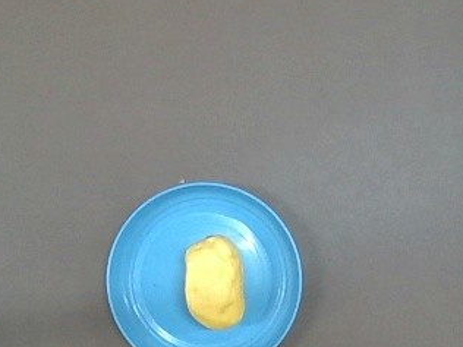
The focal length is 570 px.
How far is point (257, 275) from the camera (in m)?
0.59
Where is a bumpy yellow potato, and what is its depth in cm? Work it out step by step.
Pixel: (213, 261)
Opposite edges: (210, 238), (217, 328)
Size in the image = sqrt((217 - 210)^2 + (328 - 238)^2) = 90 px
Real size ≈ 8.8 cm
Distance = focal length * real size / size in the image = 570 * 8.8 / 90 = 55.7 cm
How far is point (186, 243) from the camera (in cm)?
58.9
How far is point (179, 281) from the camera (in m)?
0.59
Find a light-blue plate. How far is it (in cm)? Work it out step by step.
Pixel: (145, 278)
Opposite edges: (106, 281), (301, 281)
Size in the image = 301 - 106 = 195 px
Real size ≈ 19.8 cm
Distance = focal length * real size / size in the image = 570 * 19.8 / 195 = 57.9 cm
